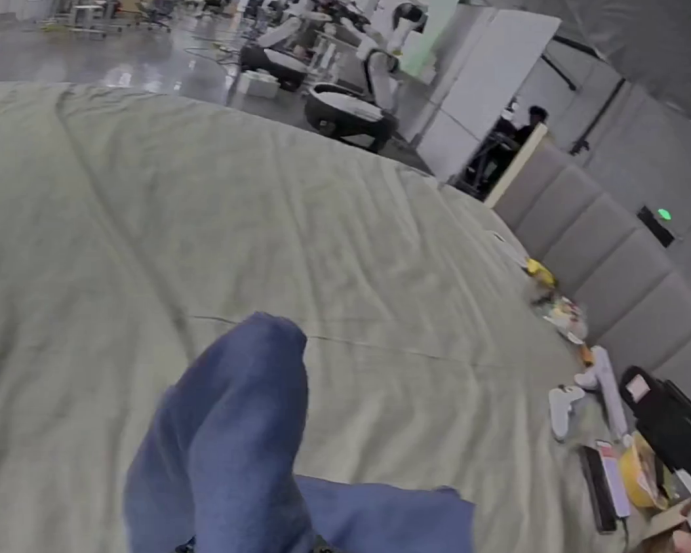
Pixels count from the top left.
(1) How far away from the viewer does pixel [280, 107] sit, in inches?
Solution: 125.3 in
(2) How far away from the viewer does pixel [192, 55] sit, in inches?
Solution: 133.2 in
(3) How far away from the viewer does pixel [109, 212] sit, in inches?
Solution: 14.6 in
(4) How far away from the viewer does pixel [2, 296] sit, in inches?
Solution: 8.6 in
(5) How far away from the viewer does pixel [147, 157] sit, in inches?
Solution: 19.9 in
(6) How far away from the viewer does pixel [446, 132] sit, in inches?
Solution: 123.5 in
